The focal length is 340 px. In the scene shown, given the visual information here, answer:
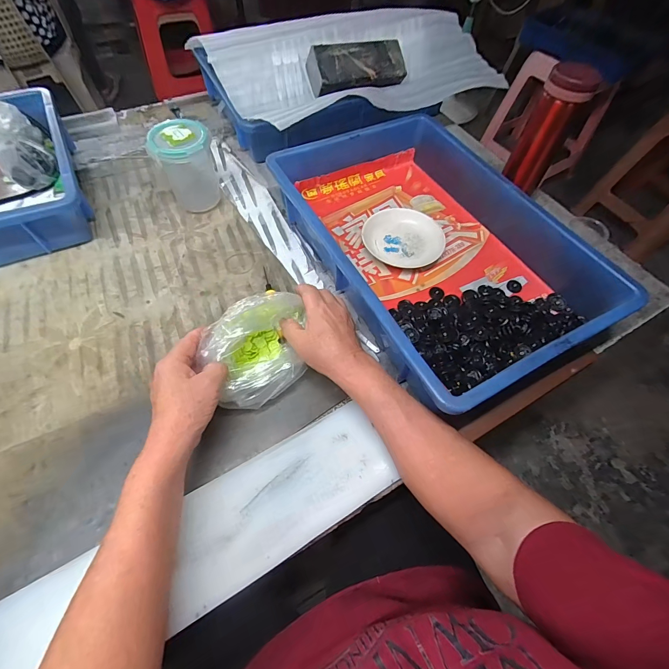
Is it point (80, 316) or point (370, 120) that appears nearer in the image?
point (80, 316)

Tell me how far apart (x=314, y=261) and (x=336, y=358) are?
19.8cm

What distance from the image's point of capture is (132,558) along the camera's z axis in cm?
23.6

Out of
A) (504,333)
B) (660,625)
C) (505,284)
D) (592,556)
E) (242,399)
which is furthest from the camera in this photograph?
(505,284)

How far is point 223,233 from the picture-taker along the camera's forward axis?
50.9 cm

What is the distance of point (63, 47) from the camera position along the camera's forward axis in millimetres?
1128

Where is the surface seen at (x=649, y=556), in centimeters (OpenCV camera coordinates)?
(78.6, 55.3, 85.3)

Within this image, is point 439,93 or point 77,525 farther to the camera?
point 439,93

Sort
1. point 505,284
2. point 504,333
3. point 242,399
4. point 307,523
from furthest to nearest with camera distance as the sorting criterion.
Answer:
point 505,284 → point 504,333 → point 242,399 → point 307,523

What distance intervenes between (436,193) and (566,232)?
216 mm

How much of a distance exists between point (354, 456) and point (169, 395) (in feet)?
0.612

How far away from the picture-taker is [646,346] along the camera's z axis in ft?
3.498

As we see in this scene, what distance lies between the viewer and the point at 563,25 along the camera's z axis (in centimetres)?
108.2

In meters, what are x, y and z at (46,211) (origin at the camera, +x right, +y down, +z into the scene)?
(-0.352, -0.151, 0.418)

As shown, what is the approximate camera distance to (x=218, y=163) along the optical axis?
585 millimetres

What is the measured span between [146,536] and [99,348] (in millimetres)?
253

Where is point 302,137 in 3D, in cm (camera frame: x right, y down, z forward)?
(-5.8, -36.3, 63.3)

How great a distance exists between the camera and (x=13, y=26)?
100.7 centimetres

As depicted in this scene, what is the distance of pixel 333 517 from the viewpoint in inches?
12.79

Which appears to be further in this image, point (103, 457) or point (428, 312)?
point (428, 312)

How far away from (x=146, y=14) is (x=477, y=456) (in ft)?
6.008

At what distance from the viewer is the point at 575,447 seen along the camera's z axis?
3.151 ft

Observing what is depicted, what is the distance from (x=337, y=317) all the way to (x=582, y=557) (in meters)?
0.267
